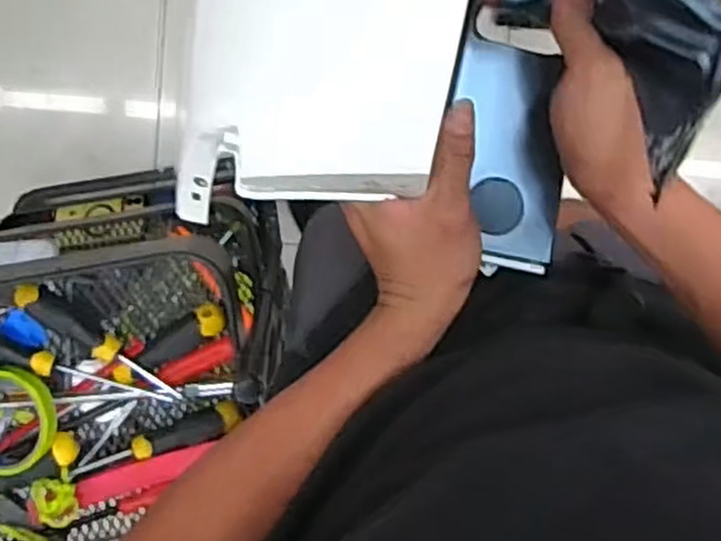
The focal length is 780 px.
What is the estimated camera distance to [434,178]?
1.391 feet

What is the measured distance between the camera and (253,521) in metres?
0.40

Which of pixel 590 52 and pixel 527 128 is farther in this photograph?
pixel 527 128

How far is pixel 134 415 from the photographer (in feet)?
2.39

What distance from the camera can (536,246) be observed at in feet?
1.62

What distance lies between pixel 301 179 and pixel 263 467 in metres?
0.17

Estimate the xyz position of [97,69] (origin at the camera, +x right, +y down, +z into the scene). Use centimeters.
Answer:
(-49.1, -37.5, 139.9)

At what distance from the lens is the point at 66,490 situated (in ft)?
2.37

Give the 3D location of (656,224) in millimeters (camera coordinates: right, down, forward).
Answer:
(150, -24, 412)

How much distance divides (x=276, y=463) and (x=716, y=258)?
0.800 feet

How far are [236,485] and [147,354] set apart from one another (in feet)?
1.04

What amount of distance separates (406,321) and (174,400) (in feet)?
1.09

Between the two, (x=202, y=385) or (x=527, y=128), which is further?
(x=202, y=385)

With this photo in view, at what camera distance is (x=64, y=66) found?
138.6cm

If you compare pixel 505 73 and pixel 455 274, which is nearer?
pixel 455 274

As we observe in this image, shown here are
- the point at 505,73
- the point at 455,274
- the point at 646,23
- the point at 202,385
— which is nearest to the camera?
the point at 646,23

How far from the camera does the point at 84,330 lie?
2.263ft

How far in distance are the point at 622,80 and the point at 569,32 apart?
0.134 feet

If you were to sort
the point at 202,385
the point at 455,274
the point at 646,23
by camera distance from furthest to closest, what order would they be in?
the point at 202,385
the point at 455,274
the point at 646,23

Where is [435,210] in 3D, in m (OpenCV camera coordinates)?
(0.040, -0.033, 0.429)

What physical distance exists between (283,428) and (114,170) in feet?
3.70

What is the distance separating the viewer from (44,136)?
141.0cm

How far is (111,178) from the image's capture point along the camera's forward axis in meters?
1.37
